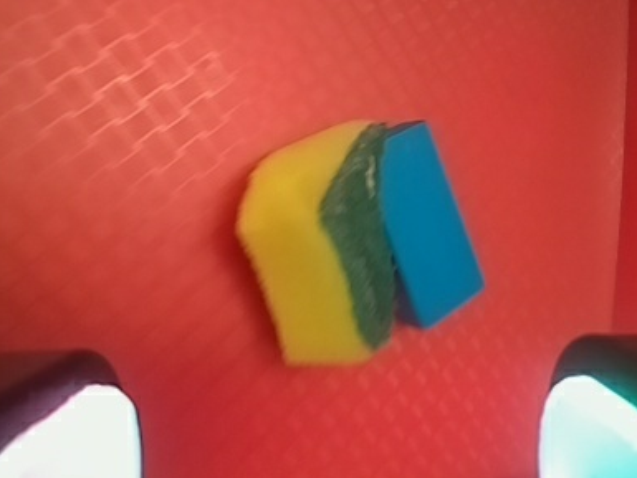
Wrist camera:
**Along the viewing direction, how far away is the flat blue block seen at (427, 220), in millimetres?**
169 mm

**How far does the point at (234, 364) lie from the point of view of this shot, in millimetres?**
165 mm

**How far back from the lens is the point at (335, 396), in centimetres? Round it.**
18 cm

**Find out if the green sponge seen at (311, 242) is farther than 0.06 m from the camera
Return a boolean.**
true

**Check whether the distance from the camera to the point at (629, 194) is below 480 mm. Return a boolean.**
true

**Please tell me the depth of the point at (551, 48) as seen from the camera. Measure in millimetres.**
215 mm

